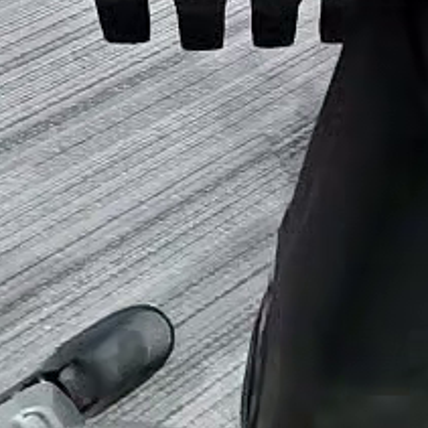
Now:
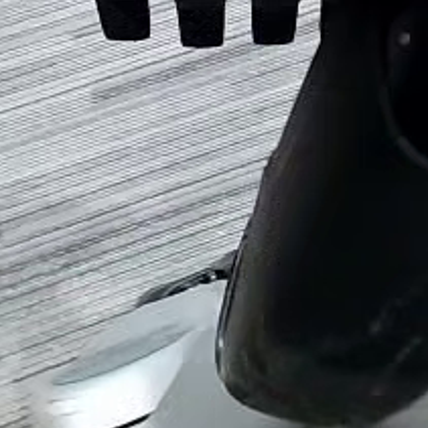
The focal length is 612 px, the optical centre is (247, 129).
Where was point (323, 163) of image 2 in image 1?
on the gripper
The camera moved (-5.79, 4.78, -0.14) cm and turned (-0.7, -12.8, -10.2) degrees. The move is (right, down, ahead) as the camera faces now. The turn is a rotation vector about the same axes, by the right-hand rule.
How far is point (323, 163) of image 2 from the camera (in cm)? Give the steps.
In image 1: it moves with the camera, so can't triangulate
Depth ≈ 6.3 cm
